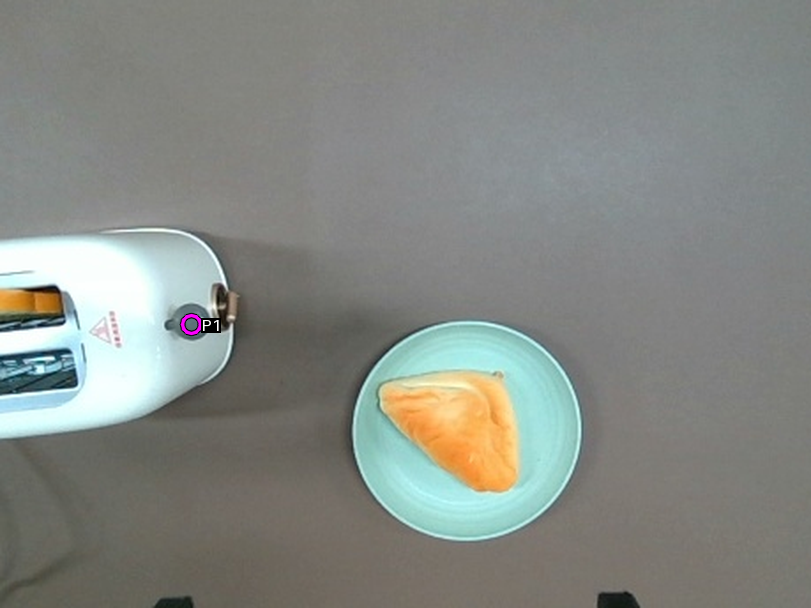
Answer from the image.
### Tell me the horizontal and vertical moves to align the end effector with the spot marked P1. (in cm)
16.0 cm to the left, 3.5 cm up

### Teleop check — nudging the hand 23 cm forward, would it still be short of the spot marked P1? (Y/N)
Y

